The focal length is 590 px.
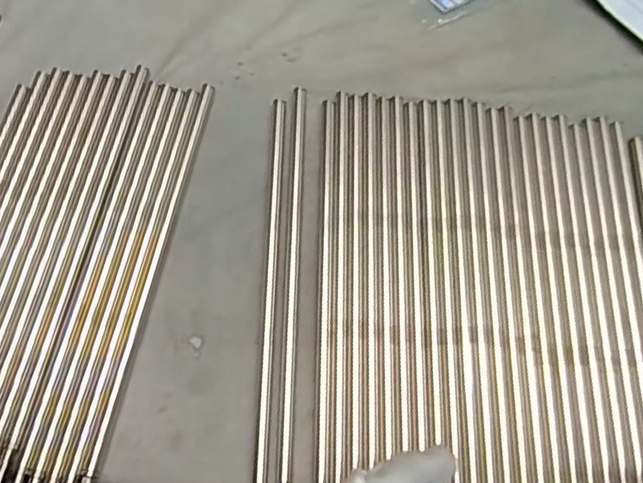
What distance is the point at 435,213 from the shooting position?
0.319m

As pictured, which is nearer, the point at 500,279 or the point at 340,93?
the point at 500,279

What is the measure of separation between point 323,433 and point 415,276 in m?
0.092

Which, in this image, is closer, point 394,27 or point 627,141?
point 627,141

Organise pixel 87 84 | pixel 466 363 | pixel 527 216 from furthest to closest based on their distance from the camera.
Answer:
pixel 87 84 → pixel 527 216 → pixel 466 363

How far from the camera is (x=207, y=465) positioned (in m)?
0.278

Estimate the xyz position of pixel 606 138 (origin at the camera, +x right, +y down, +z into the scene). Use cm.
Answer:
(16.4, -5.9, 33.6)

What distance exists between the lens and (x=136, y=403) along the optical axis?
290mm

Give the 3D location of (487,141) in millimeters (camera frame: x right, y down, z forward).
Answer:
(95, -57, 336)

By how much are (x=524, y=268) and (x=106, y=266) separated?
22.0 centimetres

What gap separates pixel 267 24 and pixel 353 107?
0.267 feet

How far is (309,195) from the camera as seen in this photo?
32.5 centimetres

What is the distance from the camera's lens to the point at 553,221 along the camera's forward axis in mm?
318

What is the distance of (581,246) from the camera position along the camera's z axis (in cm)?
31.1

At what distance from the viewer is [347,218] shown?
31.8 cm

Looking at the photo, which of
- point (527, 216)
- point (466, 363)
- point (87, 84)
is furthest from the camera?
point (87, 84)

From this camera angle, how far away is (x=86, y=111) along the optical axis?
0.345 metres

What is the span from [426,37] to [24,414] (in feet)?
1.008

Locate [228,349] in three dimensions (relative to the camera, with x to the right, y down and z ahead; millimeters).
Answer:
(-47, 55, 298)

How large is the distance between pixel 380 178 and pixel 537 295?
10.5cm

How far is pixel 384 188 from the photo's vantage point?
0.324 meters

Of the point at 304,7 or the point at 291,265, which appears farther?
the point at 304,7

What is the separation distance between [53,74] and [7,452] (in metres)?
0.212
